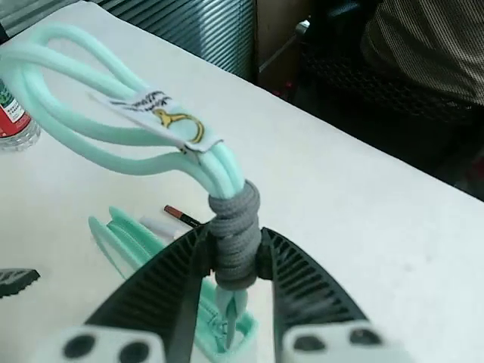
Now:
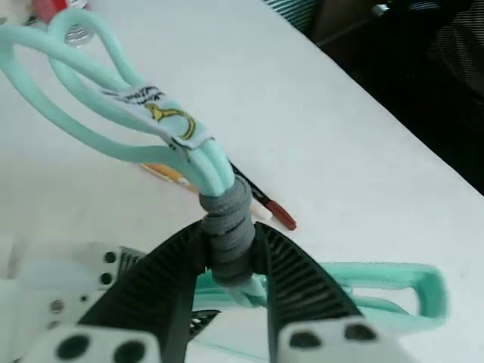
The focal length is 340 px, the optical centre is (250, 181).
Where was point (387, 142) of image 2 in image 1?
[306, 154]
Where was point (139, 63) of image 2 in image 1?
[58, 160]
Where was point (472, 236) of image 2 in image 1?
[404, 212]
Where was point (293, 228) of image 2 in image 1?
hidden
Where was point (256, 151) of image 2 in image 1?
[190, 204]
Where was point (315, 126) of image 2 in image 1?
[238, 162]
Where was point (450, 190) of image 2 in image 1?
[373, 178]
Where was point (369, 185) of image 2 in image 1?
[301, 199]
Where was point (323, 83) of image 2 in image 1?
[234, 120]
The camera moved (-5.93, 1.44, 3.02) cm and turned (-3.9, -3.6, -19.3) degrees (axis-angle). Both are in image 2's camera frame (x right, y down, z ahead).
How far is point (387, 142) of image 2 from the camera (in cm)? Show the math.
Same point in image 1: (306, 154)
Lens distortion: small
With the camera's turn undone = (306, 154) rotated by (3.9, 3.6, 19.3) degrees = (338, 155)
Shift in x = 338 - 387 = -49 px
Pixels from centre = 338 - 250 = 88 px
Depth = (focal length * move right - pixels from centre * move ahead) / shift = (340 * (-5.93) - 88 * 3.02) / (-49) = (-2016.2 - 265.76) / (-49) = -2281.96 / (-49) = 46.6 cm
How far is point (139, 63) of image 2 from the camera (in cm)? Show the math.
Same point in image 1: (58, 160)
Lens distortion: small
With the camera's turn undone = (58, 160) rotated by (3.9, 3.6, 19.3) degrees = (104, 80)
Shift in x = 104 - 139 = -35 px
Pixels from centre = 104 - 250 = -146 px
Depth = (focal length * move right - pixels from centre * move ahead) / shift = (340 * (-5.93) - (-146) * 3.02) / (-35) = (-2016.2 - (-440.92)) / (-35) = -1575.28 / (-35) = 45.0 cm
